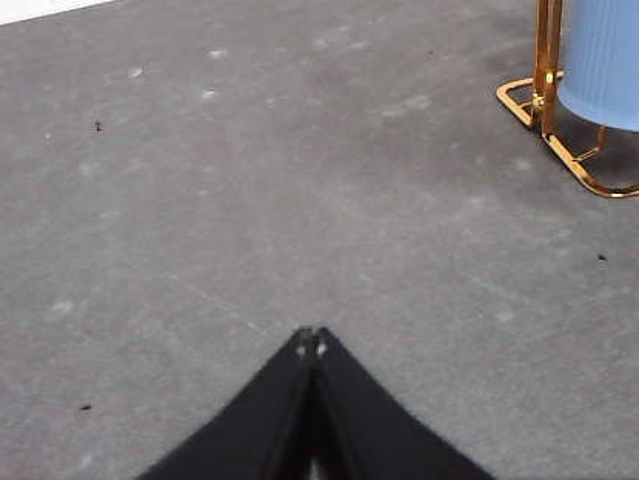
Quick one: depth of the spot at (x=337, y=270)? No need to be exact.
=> 13in.
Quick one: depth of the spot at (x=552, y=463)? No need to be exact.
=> 9in.
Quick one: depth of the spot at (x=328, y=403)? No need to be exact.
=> 4in.
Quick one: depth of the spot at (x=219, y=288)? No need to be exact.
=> 13in.
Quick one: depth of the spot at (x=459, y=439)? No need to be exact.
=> 10in.
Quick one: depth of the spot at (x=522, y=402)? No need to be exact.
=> 10in.
